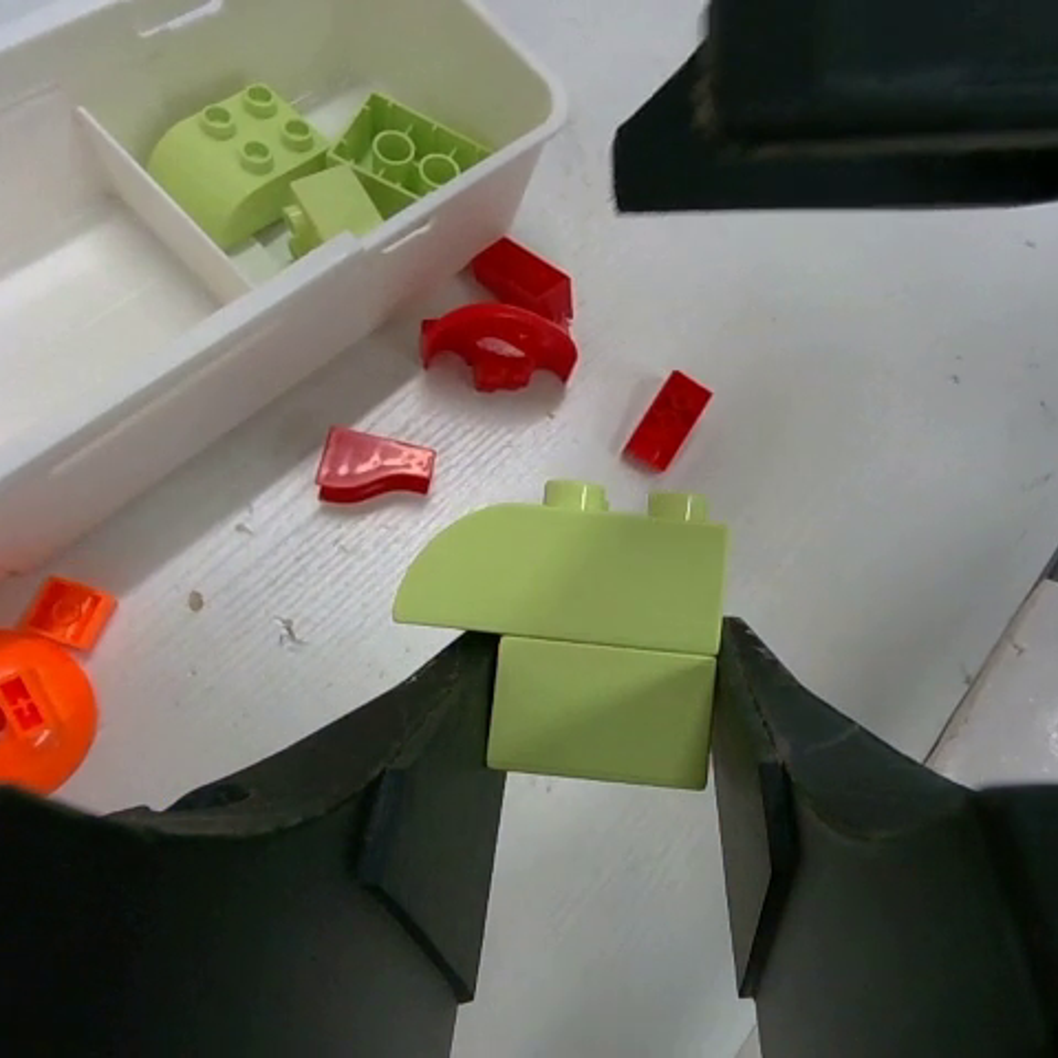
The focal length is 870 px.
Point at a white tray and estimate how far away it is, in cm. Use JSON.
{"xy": [111, 342], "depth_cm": 25.6}
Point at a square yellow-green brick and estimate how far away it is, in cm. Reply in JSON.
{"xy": [616, 715], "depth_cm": 12.6}
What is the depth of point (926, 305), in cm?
35.8
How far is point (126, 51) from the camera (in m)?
0.24
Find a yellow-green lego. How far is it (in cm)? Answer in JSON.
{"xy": [571, 571], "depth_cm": 12.8}
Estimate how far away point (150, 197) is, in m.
0.24
